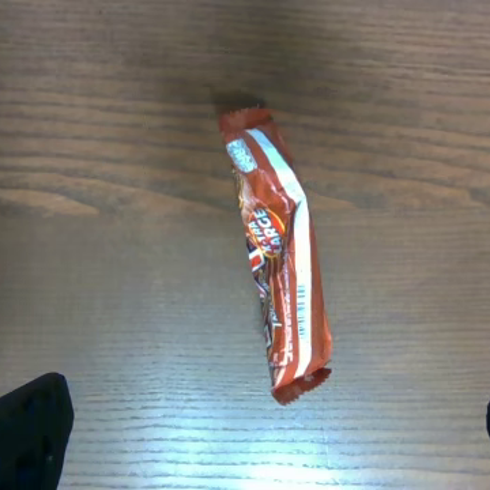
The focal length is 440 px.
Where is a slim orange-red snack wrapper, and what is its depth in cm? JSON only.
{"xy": [271, 198], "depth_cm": 25.6}
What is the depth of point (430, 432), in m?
0.288
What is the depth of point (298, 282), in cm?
25.2
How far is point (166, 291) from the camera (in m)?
0.276
